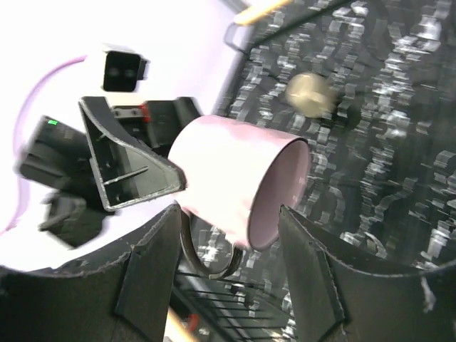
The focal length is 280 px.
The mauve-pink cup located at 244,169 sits 0.035 metres from the gripper's fingertips.
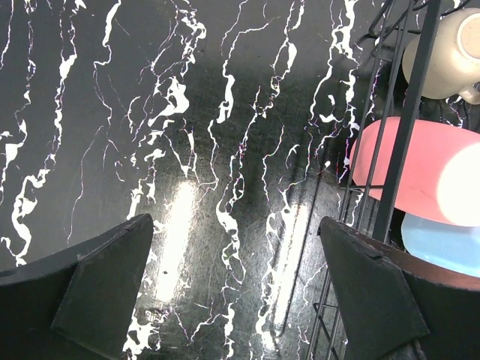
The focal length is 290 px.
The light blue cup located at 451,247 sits 0.174 metres from the gripper's fingertips.
